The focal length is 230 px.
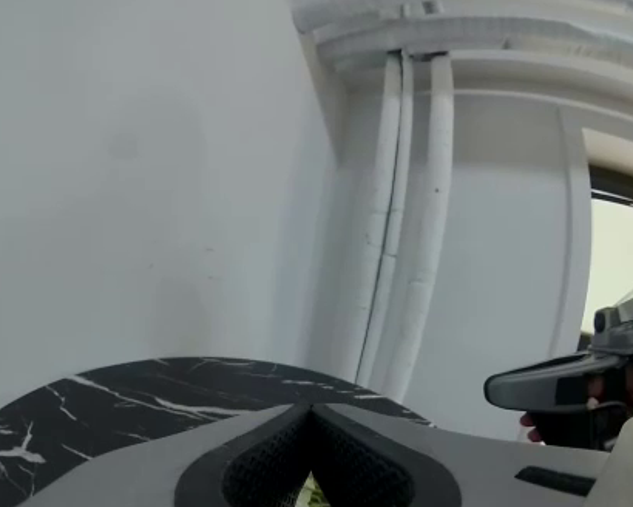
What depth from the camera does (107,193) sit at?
0.37 m

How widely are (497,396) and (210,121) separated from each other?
2.458ft

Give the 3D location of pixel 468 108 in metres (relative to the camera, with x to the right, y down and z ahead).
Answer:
(0.672, -0.661, 0.893)

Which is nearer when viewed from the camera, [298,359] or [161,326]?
[161,326]

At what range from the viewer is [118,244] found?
1.292 ft

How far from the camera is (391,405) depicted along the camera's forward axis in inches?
17.66

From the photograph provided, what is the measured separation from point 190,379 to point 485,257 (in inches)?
40.26

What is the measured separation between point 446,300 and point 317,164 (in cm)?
75.9

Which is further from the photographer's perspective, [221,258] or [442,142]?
[442,142]

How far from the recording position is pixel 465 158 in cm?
87.7

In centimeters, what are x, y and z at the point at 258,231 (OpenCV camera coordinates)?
(-18.3, -7.4, 73.7)

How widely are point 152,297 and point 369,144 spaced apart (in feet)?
3.52

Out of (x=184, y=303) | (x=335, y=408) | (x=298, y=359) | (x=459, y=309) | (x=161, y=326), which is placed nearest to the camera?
(x=335, y=408)

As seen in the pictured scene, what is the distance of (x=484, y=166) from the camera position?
0.84 metres

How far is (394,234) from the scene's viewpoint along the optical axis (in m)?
0.78

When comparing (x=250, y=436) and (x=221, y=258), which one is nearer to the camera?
(x=250, y=436)

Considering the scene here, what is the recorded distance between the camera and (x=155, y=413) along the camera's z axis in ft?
0.90

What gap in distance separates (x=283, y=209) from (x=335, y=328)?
549 mm

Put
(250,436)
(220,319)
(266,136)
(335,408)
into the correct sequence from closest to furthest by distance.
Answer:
(250,436) → (335,408) → (220,319) → (266,136)

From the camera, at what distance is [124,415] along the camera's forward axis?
246 millimetres

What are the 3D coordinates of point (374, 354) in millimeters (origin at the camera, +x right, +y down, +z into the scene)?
(205, 345, 750)

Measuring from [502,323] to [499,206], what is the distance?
447 mm

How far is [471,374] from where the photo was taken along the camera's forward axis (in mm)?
737
